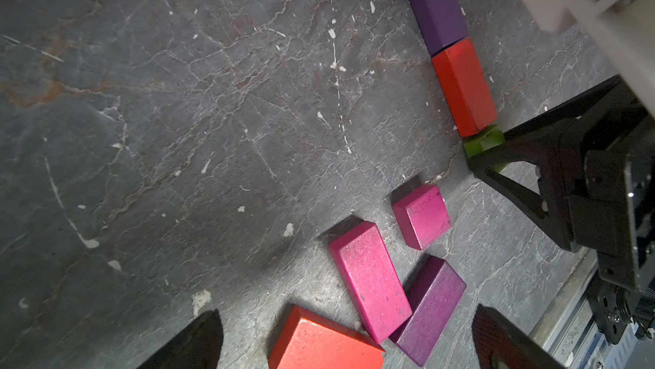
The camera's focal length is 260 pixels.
(1) What is the real-world size of the long pink block seen at x=358, y=250 at its longest?
Solution: The true length of the long pink block seen at x=358, y=250, not its pixel size, is 0.064 m.
(2) Given the orange-red block seen at x=324, y=358 and the dull violet block seen at x=436, y=292, return the one farther from the camera.
Solution: In this photo, of the orange-red block seen at x=324, y=358 and the dull violet block seen at x=436, y=292, the more distant one is the dull violet block.
(3) Guess how far the short pink block seen at x=420, y=211 is from the lens.
Solution: The camera depth at the short pink block seen at x=420, y=211 is 0.169 m.
